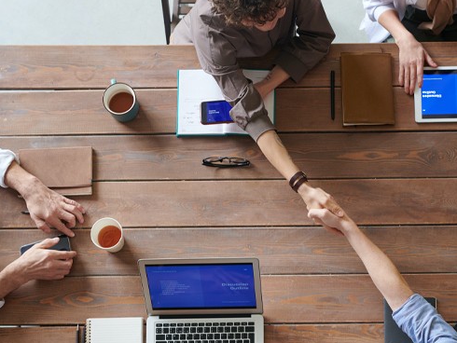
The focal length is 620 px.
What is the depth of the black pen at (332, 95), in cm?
202.3
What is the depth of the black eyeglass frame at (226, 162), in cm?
198.4
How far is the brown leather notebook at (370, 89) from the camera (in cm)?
202.7
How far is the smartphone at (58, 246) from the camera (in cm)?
191.5
